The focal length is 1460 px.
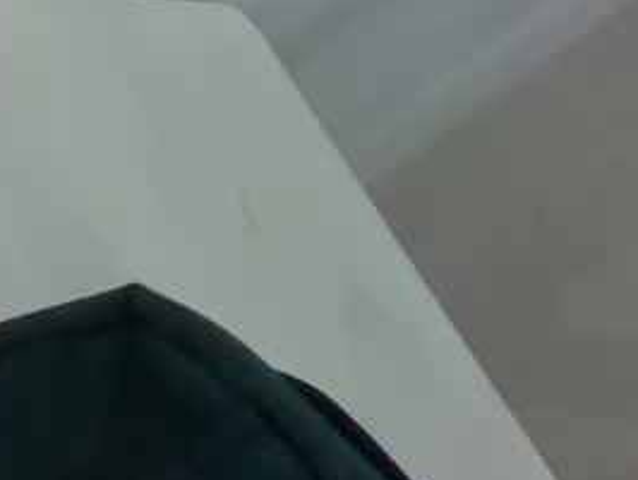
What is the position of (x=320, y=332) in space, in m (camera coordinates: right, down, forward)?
(0.001, 0.046, 0.730)

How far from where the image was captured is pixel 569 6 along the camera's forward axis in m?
1.41

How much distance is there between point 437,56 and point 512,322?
1.516 feet

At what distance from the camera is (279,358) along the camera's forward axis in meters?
0.68

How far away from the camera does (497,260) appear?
165.3 cm

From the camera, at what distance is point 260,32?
0.88 m

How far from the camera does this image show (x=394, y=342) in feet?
2.61

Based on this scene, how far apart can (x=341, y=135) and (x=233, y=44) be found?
1.781ft

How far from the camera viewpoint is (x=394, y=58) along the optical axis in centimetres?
121.7

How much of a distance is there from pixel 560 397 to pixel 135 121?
1056 millimetres

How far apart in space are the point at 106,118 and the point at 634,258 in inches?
40.70

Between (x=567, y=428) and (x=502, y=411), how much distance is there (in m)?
0.82

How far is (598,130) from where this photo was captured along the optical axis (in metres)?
1.59

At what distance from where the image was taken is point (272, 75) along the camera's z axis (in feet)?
2.83

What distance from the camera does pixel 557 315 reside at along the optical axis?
5.400 feet

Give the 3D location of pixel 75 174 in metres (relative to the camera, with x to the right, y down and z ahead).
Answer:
(-0.105, -0.028, 0.624)

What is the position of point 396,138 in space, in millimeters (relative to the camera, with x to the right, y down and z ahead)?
(82, -108, 1546)

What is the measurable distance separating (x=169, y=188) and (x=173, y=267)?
0.05 meters
